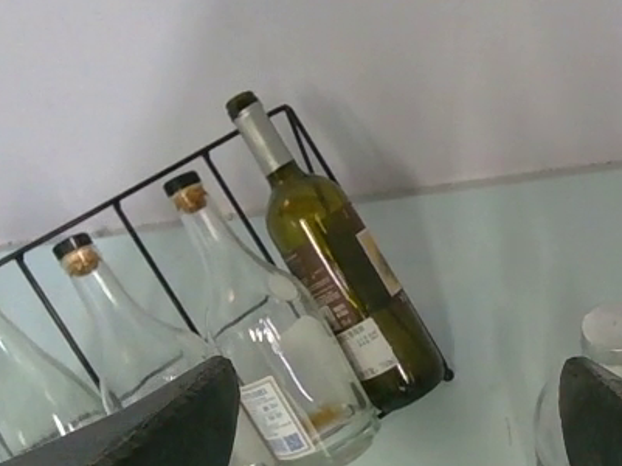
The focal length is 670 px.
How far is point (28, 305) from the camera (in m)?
0.79
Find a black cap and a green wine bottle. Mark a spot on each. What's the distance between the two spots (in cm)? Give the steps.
Black cap: pixel (75, 241), depth ≈ 48.7 cm
Green wine bottle: pixel (321, 235), depth ≈ 54.6 cm
Difference across the image ≈ 17.4 cm
Depth difference = 54.6 - 48.7 = 5.9 cm
Distance = √(difference across the image² + depth difference²) = √(17.4² + 5.9²) = 18.4 cm
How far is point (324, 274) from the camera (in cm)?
54.7
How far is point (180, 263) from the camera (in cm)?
79.5
